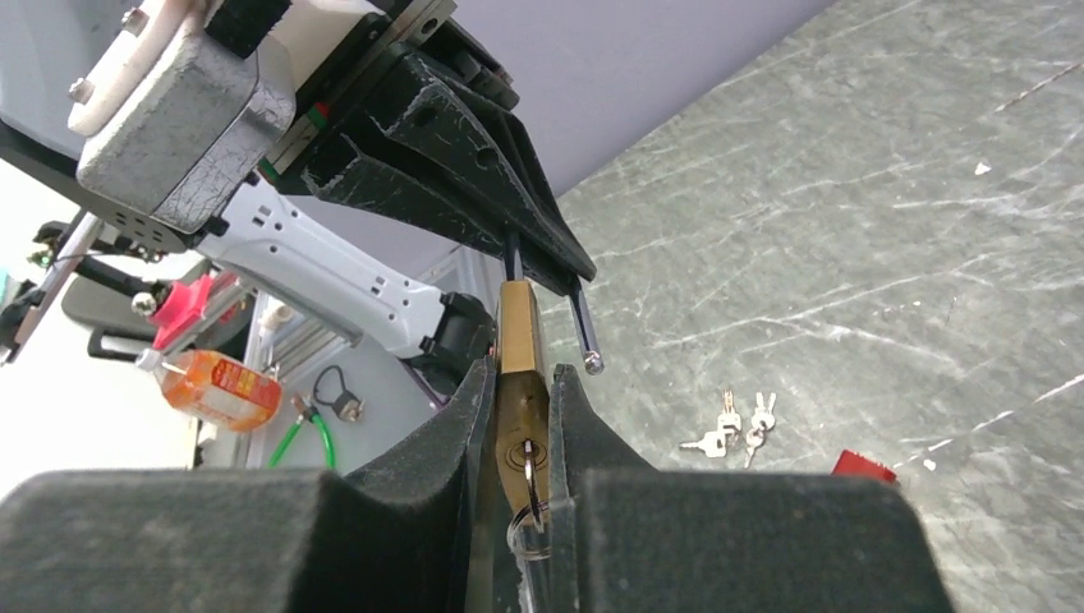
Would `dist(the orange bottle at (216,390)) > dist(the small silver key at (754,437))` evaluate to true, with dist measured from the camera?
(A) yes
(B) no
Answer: (A)
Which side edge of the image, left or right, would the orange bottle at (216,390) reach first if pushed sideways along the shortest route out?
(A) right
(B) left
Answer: (B)
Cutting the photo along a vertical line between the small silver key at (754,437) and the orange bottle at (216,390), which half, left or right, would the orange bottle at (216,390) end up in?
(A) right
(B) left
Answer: (B)
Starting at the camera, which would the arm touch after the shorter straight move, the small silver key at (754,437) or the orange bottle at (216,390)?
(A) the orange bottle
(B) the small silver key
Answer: (B)
